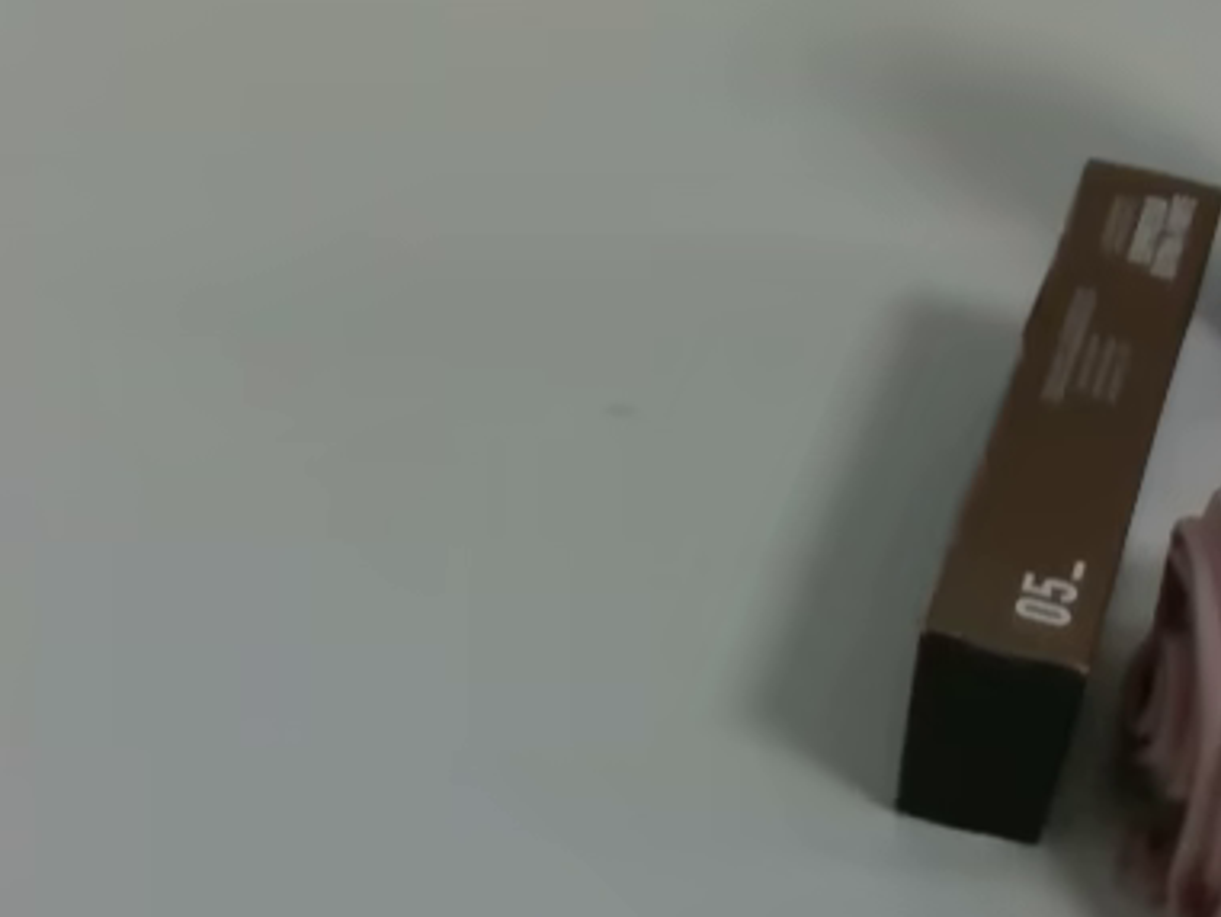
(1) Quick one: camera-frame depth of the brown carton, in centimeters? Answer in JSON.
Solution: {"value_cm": 37.2}
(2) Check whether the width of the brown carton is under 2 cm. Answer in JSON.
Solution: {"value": false}
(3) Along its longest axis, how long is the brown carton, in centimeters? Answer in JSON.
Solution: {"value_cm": 15.7}
